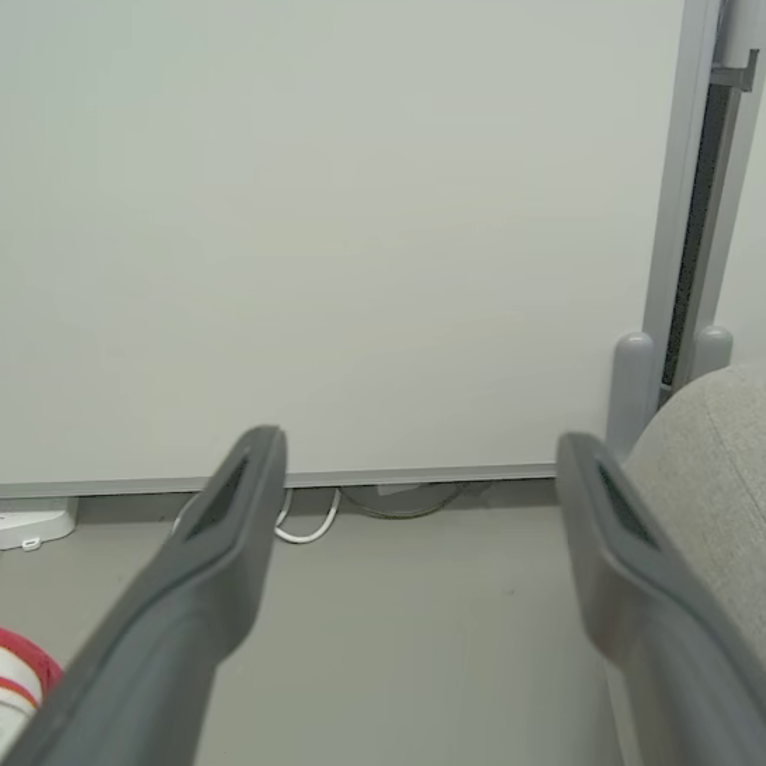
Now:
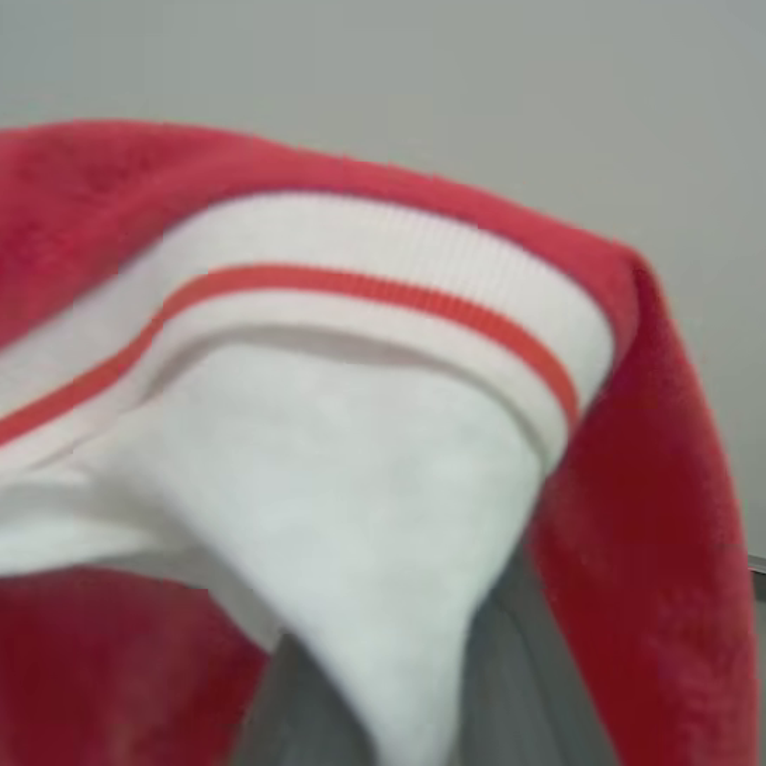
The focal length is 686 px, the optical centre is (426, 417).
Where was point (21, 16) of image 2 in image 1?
out of view
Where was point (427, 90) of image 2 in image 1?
[128, 101]
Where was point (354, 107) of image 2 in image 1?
[63, 128]
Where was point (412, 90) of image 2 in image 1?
[114, 103]
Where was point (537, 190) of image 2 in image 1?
[253, 175]
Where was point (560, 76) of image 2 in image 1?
[243, 70]
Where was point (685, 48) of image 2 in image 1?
[341, 29]
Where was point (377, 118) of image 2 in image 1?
[88, 135]
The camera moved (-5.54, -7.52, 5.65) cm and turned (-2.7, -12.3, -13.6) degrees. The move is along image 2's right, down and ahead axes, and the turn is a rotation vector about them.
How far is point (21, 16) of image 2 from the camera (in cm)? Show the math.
Match in image 1: out of view, so can't triangulate
Depth by eye ~ 61.2 cm
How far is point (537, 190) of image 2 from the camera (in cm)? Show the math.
Match in image 1: (253, 175)
Lens distortion: small
Without the rotation = (253, 175) rotated by (2.7, 12.3, 13.6) degrees = (465, 127)
Shift in x = 465 - 537 = -72 px
Pixels from centre = 465 - 426 = 39 px
Depth = (focal length * move right - pixels from centre * move ahead) / shift = (686 * (-5.54) - 39 * 5.65) / (-72) = (-3800.44 - 220.35) / (-72) = -4020.79 / (-72) = 55.8 cm
